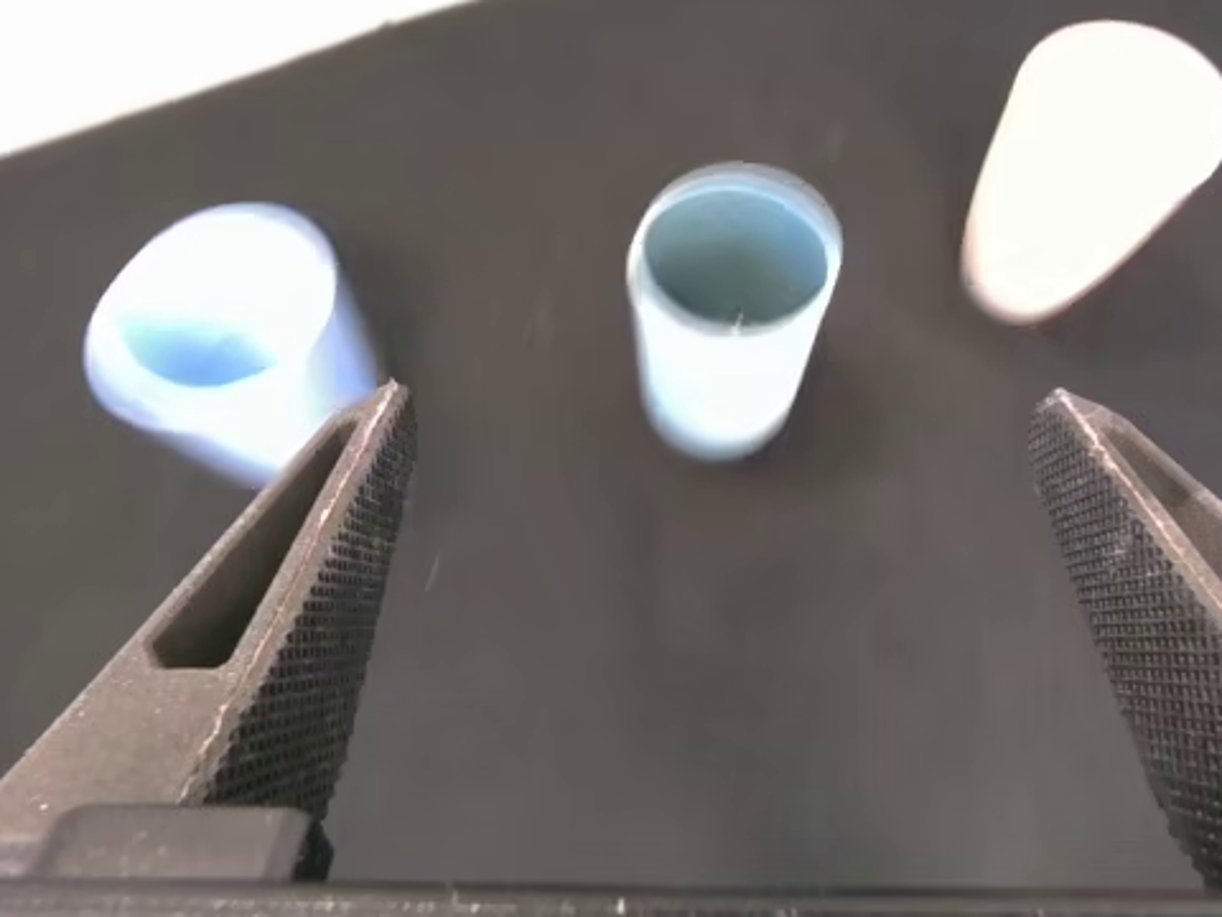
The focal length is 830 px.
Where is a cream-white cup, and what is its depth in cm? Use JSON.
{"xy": [1095, 166], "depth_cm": 29.5}
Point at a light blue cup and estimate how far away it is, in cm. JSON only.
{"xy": [217, 345], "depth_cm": 31.8}
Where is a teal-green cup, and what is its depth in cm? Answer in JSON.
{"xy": [726, 306], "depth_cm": 34.9}
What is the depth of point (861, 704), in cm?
31.2
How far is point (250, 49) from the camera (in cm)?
45.8
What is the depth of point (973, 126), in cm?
42.8
